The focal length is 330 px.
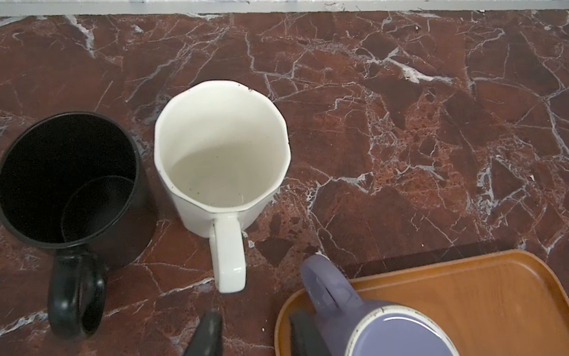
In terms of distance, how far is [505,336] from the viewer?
31.7 cm

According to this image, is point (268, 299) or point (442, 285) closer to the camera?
point (268, 299)

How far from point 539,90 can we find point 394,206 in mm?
280

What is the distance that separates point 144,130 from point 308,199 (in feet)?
0.558

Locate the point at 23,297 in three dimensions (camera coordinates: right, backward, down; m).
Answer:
(-0.196, -0.243, 0.083)

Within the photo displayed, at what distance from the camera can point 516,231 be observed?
0.364 m

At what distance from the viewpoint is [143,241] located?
0.852ft

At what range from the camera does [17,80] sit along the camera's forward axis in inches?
11.68

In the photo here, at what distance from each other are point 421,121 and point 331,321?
0.250 metres

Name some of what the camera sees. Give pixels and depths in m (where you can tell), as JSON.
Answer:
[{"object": "white mug", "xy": [220, 151]}, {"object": "black mug", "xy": [67, 183], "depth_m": 0.251}]

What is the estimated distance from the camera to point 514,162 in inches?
15.62

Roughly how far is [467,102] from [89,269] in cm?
42.8

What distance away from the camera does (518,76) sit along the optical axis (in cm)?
45.3

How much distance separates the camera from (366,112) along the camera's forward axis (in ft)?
1.233

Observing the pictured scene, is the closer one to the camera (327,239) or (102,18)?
(327,239)

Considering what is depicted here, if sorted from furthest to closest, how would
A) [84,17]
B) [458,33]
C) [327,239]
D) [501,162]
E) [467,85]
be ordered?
1. [458,33]
2. [467,85]
3. [501,162]
4. [84,17]
5. [327,239]

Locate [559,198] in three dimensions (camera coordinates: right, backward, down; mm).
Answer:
(297, -393, 18)

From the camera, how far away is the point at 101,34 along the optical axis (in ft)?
1.099
